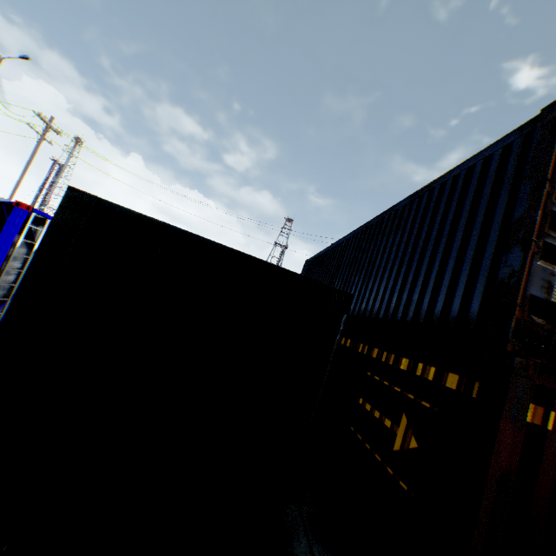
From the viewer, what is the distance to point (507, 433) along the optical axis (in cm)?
242

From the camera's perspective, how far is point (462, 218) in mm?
4086

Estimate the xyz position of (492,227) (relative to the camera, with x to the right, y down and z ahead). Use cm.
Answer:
(269, -64, 349)

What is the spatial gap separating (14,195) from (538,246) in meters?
24.5

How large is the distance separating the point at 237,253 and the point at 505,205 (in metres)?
3.36

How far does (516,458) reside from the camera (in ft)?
7.92

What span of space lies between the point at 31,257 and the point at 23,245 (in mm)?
320

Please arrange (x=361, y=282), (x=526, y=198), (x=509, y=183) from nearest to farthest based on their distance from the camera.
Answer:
(x=526, y=198), (x=509, y=183), (x=361, y=282)

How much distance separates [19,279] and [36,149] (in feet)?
55.3

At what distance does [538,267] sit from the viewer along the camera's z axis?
2912mm

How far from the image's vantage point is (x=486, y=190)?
383cm

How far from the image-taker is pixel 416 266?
4.78 meters

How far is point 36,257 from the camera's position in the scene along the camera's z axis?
87.2 inches

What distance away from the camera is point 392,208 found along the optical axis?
21.7 ft

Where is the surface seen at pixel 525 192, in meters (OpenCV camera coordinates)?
(2.79, -0.97, 3.14)

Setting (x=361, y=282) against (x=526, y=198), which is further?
(x=361, y=282)

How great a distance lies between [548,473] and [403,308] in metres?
2.55

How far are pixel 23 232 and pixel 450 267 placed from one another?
28.3 feet

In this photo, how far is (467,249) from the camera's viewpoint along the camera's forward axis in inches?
148

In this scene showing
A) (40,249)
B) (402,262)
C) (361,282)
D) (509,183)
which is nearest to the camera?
(40,249)

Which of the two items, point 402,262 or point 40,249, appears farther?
point 402,262

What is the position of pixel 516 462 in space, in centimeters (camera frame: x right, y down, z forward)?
(208, 161, 243)
